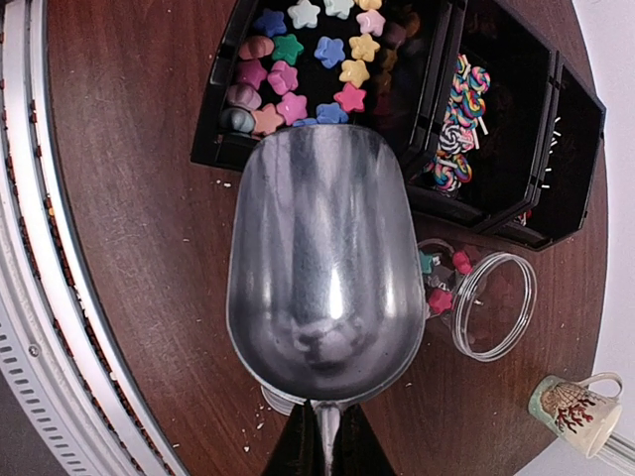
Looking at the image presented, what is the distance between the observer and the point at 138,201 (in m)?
0.222

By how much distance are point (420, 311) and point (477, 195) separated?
22.3cm

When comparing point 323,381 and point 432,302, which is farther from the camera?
point 432,302

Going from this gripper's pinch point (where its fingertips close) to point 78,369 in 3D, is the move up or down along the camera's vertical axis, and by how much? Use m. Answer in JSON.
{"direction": "down", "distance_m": 0.059}

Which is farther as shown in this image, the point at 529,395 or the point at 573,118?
the point at 529,395

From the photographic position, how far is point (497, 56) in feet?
0.825

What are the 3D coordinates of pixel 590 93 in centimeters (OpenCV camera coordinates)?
(26.9, -14.2, 24.1)

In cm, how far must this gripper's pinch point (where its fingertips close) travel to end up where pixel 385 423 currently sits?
28.8

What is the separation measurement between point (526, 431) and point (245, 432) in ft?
1.606

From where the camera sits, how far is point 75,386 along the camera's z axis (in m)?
0.217

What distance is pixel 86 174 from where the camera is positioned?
206 mm

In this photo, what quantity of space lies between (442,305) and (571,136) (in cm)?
24.0

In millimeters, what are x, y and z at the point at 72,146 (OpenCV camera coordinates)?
(-187, -67, 198)

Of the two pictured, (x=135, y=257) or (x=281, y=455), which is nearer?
(x=281, y=455)

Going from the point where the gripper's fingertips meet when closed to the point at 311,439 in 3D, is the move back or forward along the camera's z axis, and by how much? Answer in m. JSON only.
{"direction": "back", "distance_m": 0.021}

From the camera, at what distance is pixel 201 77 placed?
0.224m

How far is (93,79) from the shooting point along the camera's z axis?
0.195 meters

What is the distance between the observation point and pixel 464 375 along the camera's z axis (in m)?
0.355

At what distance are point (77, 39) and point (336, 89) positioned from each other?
21.3 cm

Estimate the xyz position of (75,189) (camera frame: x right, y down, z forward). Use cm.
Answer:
(-18.5, -3.4, 20.4)

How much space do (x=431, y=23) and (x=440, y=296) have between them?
9.50 inches

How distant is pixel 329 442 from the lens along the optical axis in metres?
0.072

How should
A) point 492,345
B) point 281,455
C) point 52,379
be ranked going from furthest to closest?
point 492,345, point 52,379, point 281,455

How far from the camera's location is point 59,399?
211 mm

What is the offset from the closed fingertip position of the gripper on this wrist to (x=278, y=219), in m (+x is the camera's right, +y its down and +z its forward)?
(-0.015, -0.059, 0.012)

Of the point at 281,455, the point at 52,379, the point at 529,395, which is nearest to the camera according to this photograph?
the point at 281,455

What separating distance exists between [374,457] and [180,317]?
0.721ft
